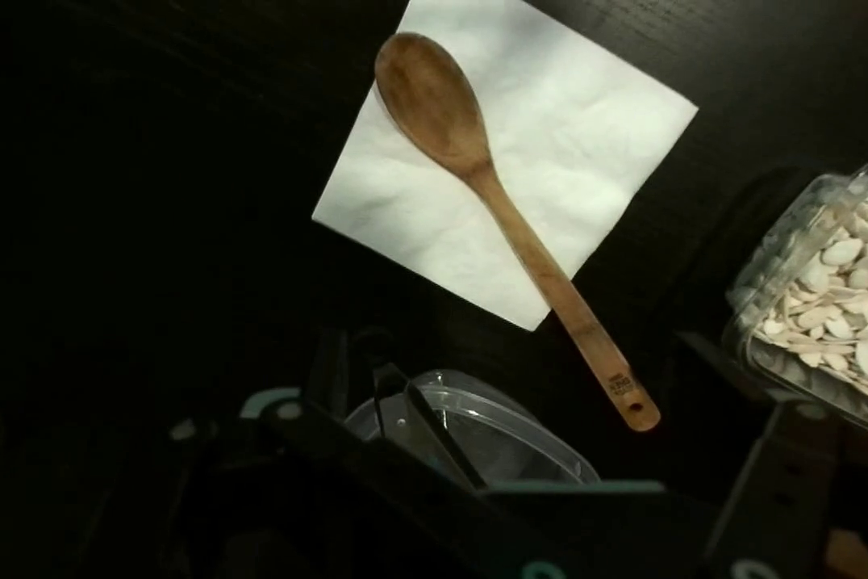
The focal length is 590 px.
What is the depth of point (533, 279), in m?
0.374
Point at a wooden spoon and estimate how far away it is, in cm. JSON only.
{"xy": [428, 95], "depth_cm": 33.2}
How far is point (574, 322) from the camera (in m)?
0.376
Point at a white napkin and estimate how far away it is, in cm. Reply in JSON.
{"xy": [586, 119], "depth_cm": 33.7}
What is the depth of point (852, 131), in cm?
32.6
